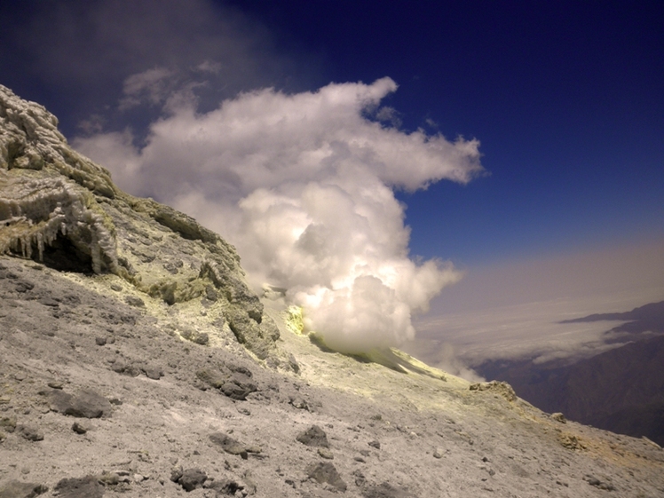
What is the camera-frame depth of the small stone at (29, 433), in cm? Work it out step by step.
Edges: (17, 427), (43, 438)
Real size across the line of sight ≈ 40.7 cm
Size in the image = √((43 − 17)² + (438 − 427)²) = 28 px
Focal length ≈ 390 px
Depth = focal length × real size / size in the image = 390 × 40.7 / 28 = 566.9 cm
